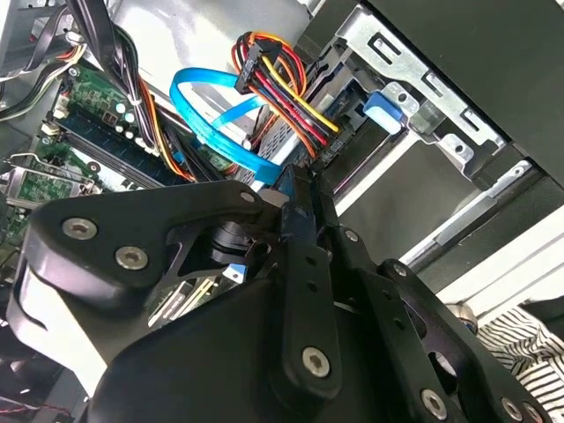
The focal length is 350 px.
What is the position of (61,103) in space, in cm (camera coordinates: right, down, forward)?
(-17.8, -8.6, 28.1)

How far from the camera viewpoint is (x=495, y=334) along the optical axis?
70.0 cm

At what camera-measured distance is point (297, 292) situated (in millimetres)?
77

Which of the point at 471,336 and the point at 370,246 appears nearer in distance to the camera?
the point at 471,336

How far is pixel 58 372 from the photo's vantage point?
0.315 m

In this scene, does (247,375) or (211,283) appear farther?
(211,283)

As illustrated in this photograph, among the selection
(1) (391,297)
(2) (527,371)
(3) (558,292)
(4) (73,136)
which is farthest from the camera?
(2) (527,371)

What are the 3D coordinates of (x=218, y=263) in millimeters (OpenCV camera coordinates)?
(-19, 17, 107)

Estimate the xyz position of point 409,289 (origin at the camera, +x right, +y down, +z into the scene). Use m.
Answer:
(0.040, 0.025, 0.109)

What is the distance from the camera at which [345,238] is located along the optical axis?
0.122 m

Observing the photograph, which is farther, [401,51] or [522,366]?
[522,366]

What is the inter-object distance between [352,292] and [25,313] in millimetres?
79

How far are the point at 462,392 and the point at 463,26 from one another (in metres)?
0.110

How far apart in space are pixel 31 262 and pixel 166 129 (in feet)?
0.642

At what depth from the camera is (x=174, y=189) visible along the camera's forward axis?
0.096 metres

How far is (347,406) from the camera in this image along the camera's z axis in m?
0.065

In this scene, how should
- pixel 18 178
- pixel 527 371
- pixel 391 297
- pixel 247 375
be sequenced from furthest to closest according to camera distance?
pixel 527 371
pixel 18 178
pixel 391 297
pixel 247 375

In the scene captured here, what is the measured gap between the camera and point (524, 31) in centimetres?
11.3

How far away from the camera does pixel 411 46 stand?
12.0 centimetres

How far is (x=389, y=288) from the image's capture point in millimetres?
96

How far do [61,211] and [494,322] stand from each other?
2.633 feet

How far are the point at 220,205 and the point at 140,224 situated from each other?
2.6 centimetres

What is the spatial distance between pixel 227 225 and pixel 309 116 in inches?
2.68
